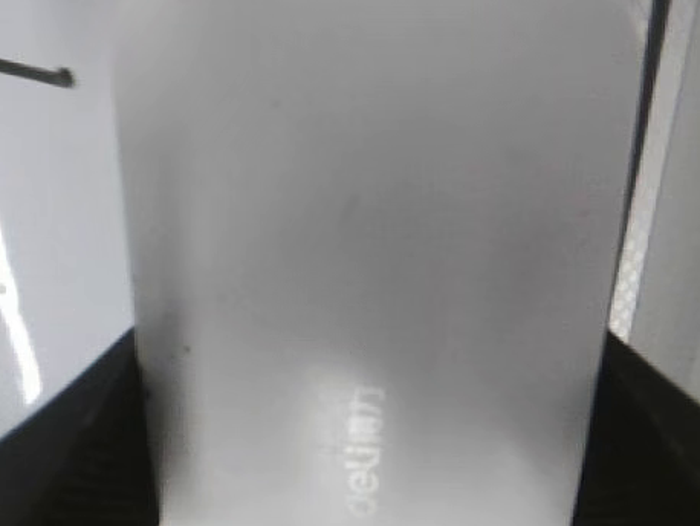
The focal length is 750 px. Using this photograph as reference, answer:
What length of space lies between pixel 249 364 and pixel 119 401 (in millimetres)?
17

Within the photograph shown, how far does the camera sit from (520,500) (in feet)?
0.364

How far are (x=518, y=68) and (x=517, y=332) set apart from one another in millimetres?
34

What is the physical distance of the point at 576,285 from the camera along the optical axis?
9.5 cm

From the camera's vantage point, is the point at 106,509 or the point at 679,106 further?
the point at 679,106

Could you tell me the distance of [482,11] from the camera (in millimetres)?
82

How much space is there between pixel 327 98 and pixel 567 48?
2.8 centimetres

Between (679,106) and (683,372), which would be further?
(683,372)

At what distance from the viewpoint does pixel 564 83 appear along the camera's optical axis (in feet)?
0.277

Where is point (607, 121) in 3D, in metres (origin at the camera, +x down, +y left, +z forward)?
(-0.016, -0.030, 0.086)

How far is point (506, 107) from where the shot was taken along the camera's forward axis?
86 millimetres

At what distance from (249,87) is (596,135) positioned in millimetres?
41

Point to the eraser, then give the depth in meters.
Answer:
[367, 220], 0.092 meters

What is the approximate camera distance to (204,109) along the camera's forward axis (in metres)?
0.088

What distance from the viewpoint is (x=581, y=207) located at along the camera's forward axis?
90 millimetres

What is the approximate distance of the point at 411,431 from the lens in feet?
0.343

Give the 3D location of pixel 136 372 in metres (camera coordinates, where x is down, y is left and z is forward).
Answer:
(0.014, 0.028, 0.101)

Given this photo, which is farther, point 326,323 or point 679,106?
point 679,106
